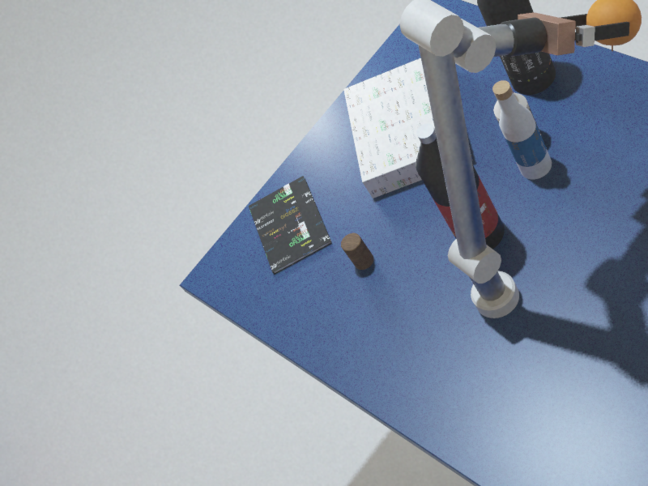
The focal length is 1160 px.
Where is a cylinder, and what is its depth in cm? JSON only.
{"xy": [357, 251], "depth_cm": 213.0}
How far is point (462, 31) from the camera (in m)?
1.579
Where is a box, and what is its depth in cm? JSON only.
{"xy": [389, 126], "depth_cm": 227.0}
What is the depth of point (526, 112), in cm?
201.9
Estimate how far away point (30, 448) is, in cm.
349.5
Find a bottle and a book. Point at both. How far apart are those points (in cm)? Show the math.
Bottle: pixel (522, 134), depth ≈ 202.8 cm
Book: pixel (289, 225), depth ≈ 229.9 cm
Offset across the image ≈ 44.3 cm
Depth offset = 229.9 − 202.8 = 27.1 cm
Straight-line distance = √(offset across the image² + depth offset²) = √(44.3² + 27.1²) = 51.9 cm
